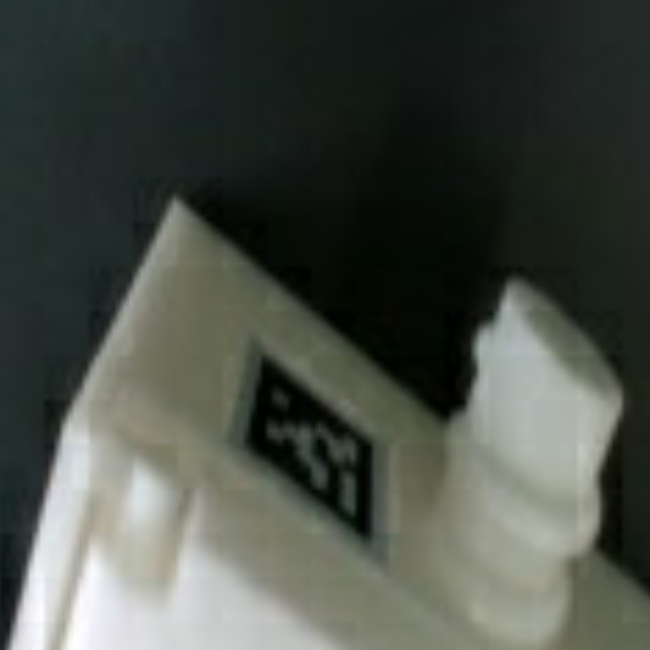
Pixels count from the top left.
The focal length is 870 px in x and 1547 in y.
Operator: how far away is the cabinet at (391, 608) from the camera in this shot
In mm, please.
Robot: 117 millimetres
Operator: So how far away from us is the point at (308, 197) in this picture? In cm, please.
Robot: 16 centimetres
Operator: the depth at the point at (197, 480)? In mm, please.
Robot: 113 millimetres
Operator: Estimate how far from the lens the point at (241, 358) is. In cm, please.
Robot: 14 centimetres
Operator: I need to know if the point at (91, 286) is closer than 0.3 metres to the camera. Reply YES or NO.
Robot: YES
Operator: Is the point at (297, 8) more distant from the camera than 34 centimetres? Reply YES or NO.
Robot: NO
